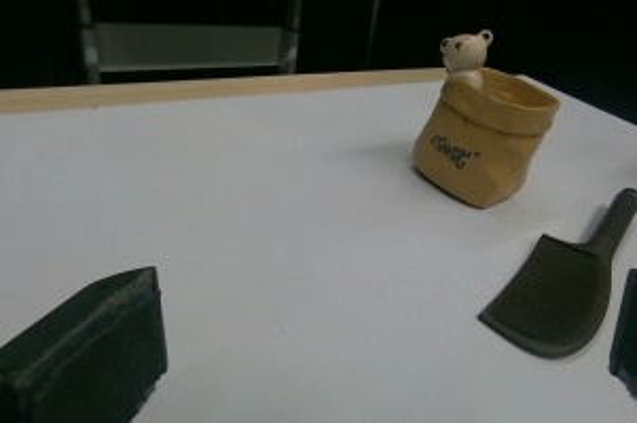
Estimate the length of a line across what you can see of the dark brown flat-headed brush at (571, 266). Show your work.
Actual span ~ 5.2 cm
Opposite edges: (540, 241), (608, 295)
Span in the image = sqrt((608 - 540)**2 + (295 - 241)**2) = 87 px
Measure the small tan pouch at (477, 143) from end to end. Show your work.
Actual span ~ 9.9 cm
Opposite edges: (453, 193), (511, 76)
Span in the image = sqrt((511 - 453)**2 + (193 - 76)**2) = 131 px
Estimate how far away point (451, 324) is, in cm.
23.3
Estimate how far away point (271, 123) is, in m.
0.38
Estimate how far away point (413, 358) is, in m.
0.21
